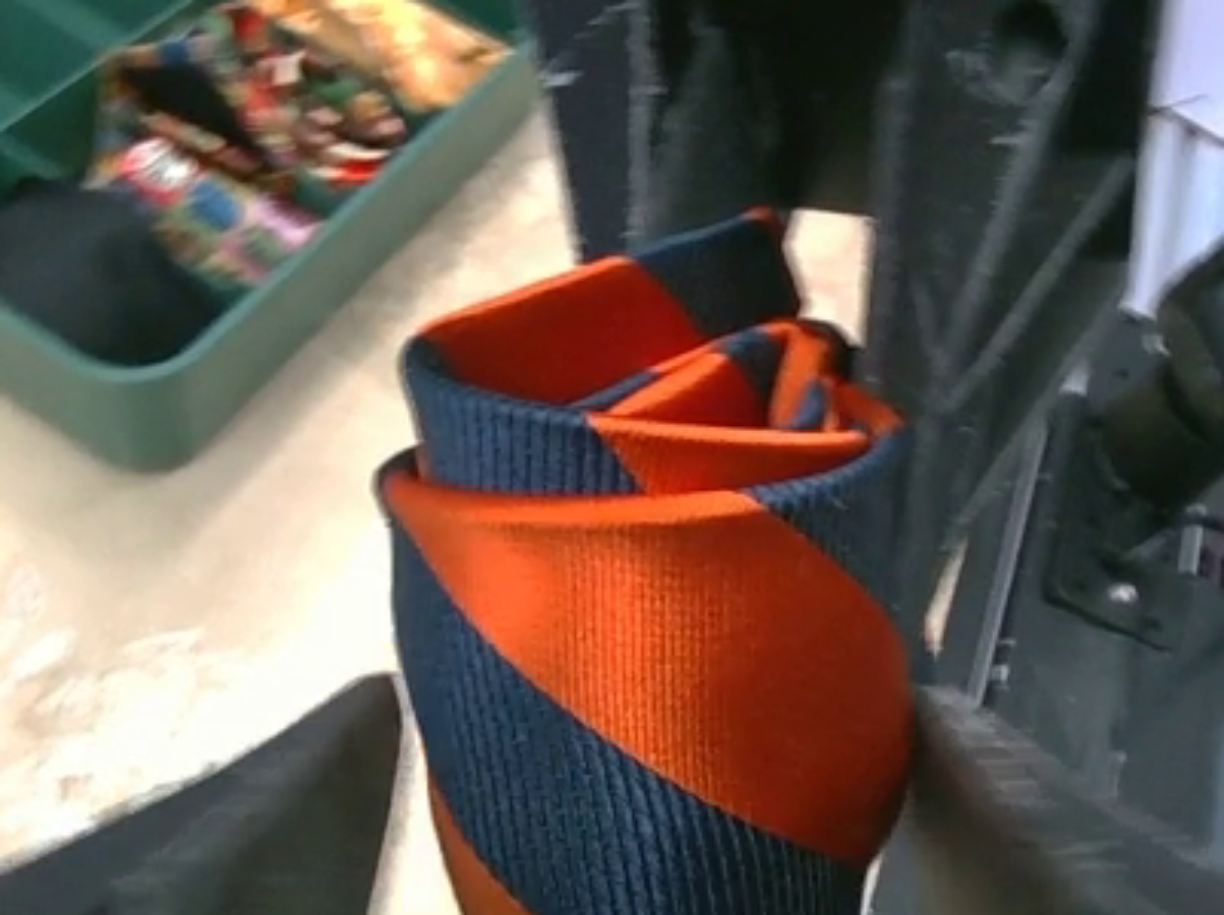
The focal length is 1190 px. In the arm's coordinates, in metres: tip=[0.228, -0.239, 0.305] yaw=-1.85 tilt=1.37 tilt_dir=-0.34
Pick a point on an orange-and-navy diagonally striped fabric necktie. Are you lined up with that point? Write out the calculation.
Orange-and-navy diagonally striped fabric necktie: pixel (657, 672)
Where the gripper would land if it went straight down: (650, 703)
Error right in the picture ≈ -0.012 m
Error up in the picture ≈ -0.016 m (as if seen from straight overhead; perspective puts the point's pixel above the landing spot)
Picture right, in the arm's axes = (cos(yaw), sin(yaw)) = (cos(-1.85), sin(-1.85)) = (-0.276, -0.961)
Picture up, in the arm's axes = (-sin(yaw), cos(yaw)) = (0.961, -0.276)
Move = error right · picture right + error up · picture up = -0.012 · (-0.276, -0.961) + (-0.016) · (0.961, -0.276) = (-0.012, 0.016) m
Goal = tip + move = (0.228, -0.239) + (-0.012, 0.016) = (0.216, -0.223) m
Distance to move = √((-0.012)² + 0.016²) = 0.02000 m
Lined up (within 0.02 m)? 0.02000 ≥ 0.02, so no
